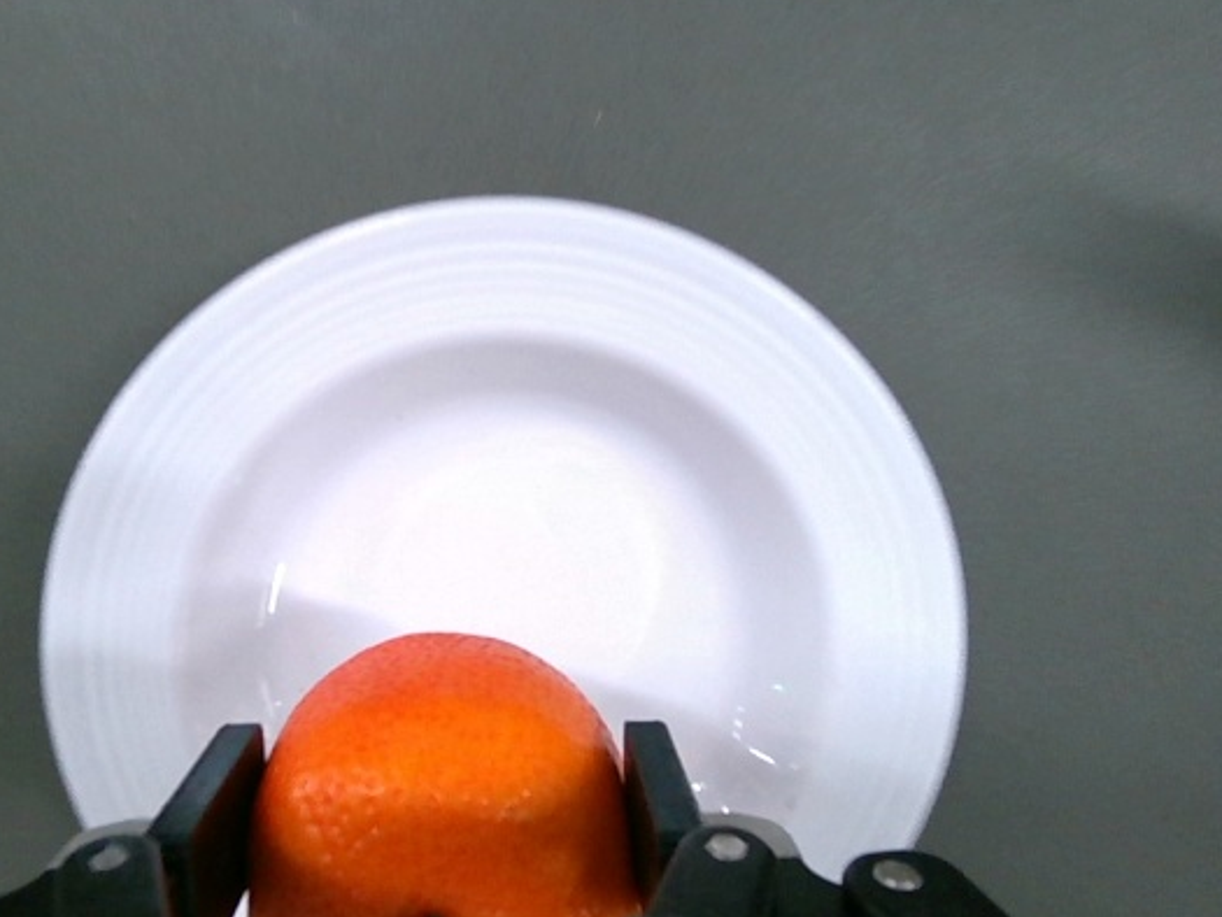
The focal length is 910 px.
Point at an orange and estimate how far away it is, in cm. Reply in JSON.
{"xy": [441, 848], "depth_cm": 12.6}
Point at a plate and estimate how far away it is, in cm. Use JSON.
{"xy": [550, 427], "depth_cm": 22.8}
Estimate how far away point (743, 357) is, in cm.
21.1
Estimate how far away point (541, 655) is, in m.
0.237
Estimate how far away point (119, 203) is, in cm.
23.9
